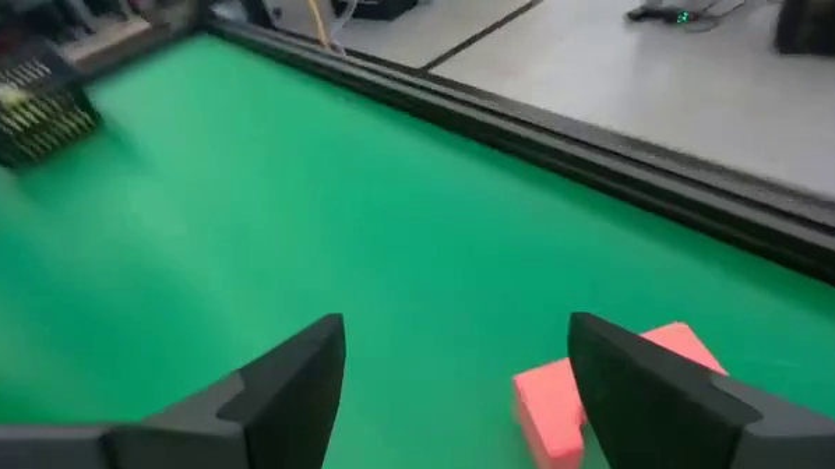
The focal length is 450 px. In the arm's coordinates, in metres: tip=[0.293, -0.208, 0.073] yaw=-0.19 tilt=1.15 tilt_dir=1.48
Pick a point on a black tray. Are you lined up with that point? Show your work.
Black tray: pixel (25, 103)
Spot straight below the gripper: (484, 448)
Gap right in the picture ~ -0.339 m
Gap up in the picture ~ 0.282 m
Picture right, in the arm's axes = (cos(yaw), sin(yaw)) = (cos(-0.19), sin(-0.19)) = (0.982, -0.189)
Picture up, in the arm's axes = (-sin(yaw), cos(yaw)) = (0.189, 0.982)
Move = gap right * picture right + gap up * picture up = -0.339 * (0.982, -0.189) + 0.282 * (0.189, 0.982) = (-0.280, 0.341) m
Goal = tip + move = (0.293, -0.208) + (-0.280, 0.341) = (0.013, 0.133) m
Distance to move = sqrt((-0.280)**2 + 0.341**2) = 0.441 m
Lined up (within 0.02 m)? 0.441 >= 0.02, so no
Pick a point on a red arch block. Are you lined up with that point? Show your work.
Red arch block: pixel (552, 401)
Spot straight below the gripper: (484, 448)
Gap right in the picture ~ 0.025 m
Gap up in the picture ~ 0.005 m
Picture right, in the arm's axes = (cos(yaw), sin(yaw)) = (cos(-0.19), sin(-0.19)) = (0.982, -0.189)
Picture up, in the arm's axes = (-sin(yaw), cos(yaw)) = (0.189, 0.982)
Move = gap right * picture right + gap up * picture up = 0.025 * (0.982, -0.189) + 0.005 * (0.189, 0.982) = (0.025, 0.000) m
Goal = tip + move = (0.293, -0.208) + (0.025, 0.000) = (0.318, -0.208) m
Distance to move = sqrt(0.025**2 + 0.000**2) = 0.025 m
Lined up (within 0.02 m)? 0.025 >= 0.02, so no
